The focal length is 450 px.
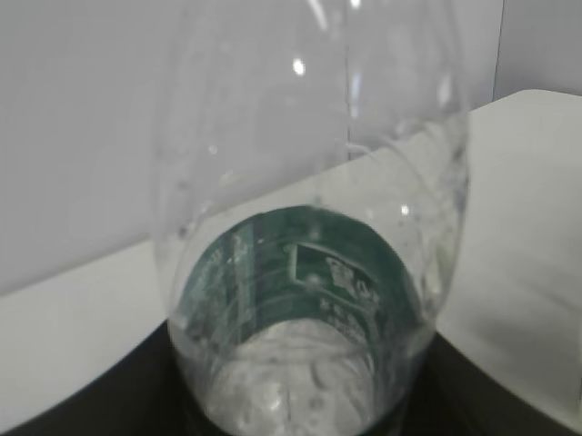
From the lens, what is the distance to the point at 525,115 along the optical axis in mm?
600

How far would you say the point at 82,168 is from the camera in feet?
1.215

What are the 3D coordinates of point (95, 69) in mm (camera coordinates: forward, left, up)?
(349, 152, 104)

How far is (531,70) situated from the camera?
2.192ft

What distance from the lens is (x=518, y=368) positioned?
246mm

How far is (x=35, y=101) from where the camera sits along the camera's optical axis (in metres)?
0.332

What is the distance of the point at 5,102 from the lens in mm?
318

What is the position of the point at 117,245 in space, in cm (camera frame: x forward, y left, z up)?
(40.4, 15.6, -3.8)

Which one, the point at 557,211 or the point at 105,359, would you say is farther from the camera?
the point at 557,211

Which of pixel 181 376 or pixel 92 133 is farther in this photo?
pixel 92 133

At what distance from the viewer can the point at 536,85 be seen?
67.3cm

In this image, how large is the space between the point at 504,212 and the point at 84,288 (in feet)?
1.146

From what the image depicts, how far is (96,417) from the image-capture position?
0.068 m

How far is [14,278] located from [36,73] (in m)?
0.158

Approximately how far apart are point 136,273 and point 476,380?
1.010 ft

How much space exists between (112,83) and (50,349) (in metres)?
0.204

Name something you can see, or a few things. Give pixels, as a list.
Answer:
- bottle [309,272]

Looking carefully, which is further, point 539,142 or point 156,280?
point 539,142
